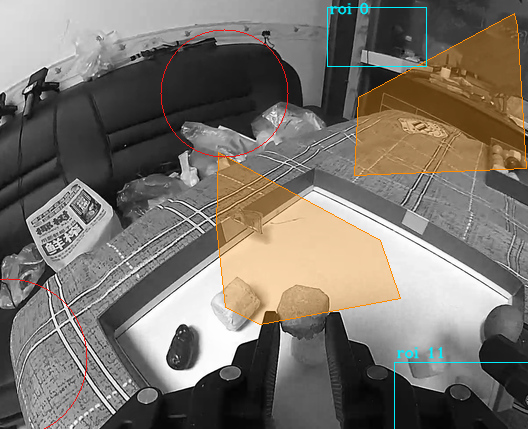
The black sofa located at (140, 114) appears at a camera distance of 87.4 centimetres.
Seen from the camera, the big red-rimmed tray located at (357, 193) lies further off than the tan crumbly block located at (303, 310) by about 15.9 centimetres.
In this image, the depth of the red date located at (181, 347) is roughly 14.8 centimetres.
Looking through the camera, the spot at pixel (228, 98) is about 104.8 centimetres away.
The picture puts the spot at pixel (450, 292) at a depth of 18.9 centimetres.
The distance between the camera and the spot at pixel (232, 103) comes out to 106.1 centimetres.
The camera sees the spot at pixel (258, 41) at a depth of 115.3 centimetres.
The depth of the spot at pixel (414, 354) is 14.9 centimetres.
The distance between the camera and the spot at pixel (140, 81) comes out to 85.3 centimetres.
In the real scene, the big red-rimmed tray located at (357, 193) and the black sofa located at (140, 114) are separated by 88.7 centimetres, point to point.
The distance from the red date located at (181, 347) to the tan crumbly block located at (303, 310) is 8.7 centimetres.
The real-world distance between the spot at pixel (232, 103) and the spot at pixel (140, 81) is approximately 39.1 centimetres.
